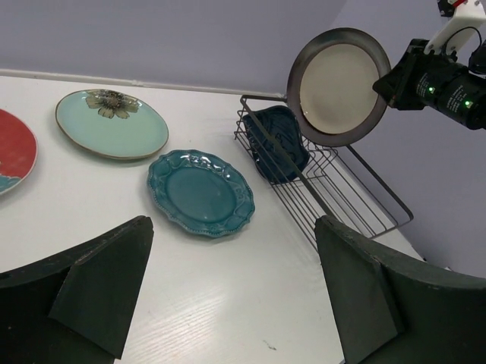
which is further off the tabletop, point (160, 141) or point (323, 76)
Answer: Point (323, 76)
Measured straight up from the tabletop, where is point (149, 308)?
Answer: 0 mm
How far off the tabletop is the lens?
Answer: 398 mm
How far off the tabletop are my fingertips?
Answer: 291 mm
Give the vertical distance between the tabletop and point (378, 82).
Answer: 292 mm
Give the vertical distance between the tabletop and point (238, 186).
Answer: 16 mm
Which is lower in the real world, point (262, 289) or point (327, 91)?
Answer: Point (262, 289)
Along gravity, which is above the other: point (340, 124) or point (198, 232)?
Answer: Point (340, 124)
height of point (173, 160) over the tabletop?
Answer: 17 mm
